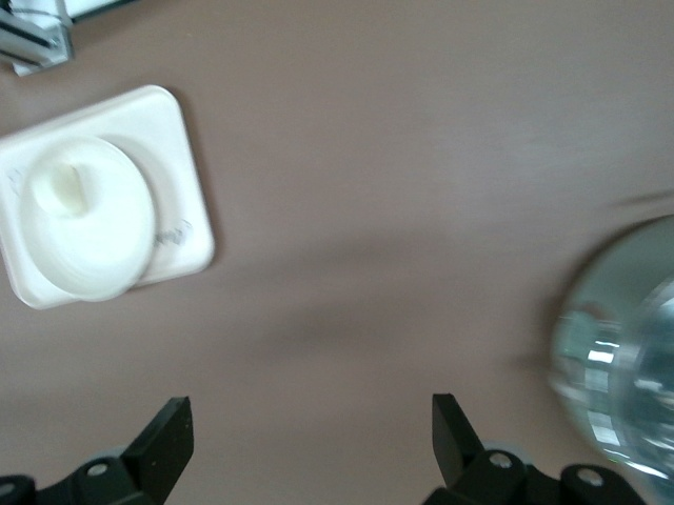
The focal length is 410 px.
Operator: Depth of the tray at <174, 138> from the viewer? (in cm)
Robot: That's 47.5 cm.
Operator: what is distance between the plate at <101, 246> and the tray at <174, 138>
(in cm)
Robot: Looks like 17.2 cm.
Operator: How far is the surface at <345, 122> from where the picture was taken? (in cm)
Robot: I'd estimate 43.0 cm.
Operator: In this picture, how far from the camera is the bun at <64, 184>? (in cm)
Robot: Somewhere near 49.2 cm.
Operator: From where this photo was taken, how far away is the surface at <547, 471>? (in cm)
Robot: Close to 42.4 cm.
